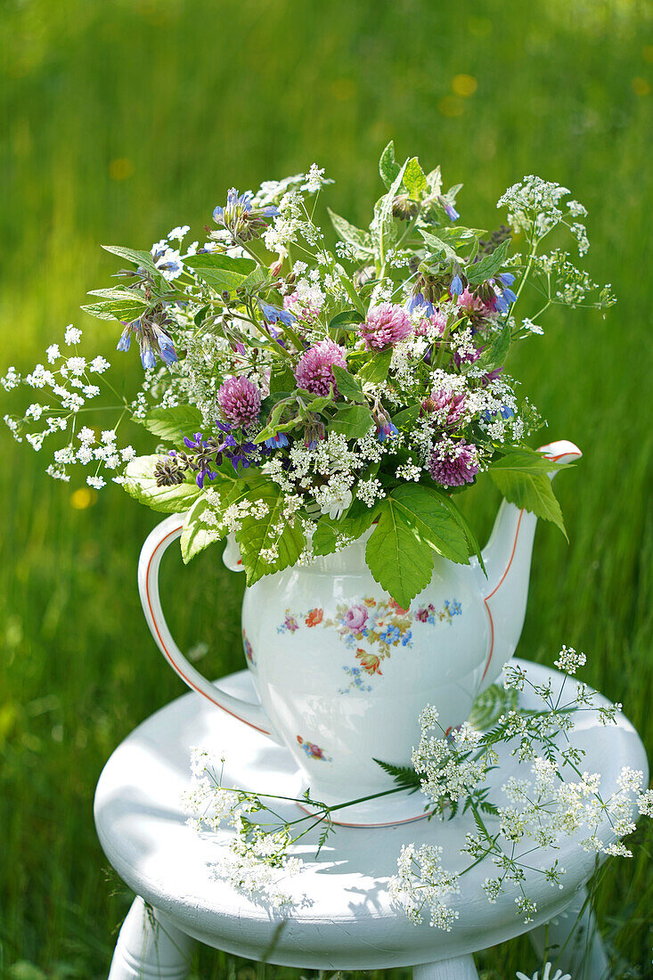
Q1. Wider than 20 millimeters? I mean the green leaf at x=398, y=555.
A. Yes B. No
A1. A

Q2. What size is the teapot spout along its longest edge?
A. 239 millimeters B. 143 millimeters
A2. B

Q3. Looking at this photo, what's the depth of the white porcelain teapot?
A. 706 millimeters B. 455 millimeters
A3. A

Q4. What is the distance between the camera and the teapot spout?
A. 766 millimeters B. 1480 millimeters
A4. A

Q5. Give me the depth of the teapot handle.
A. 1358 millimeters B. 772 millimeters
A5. B

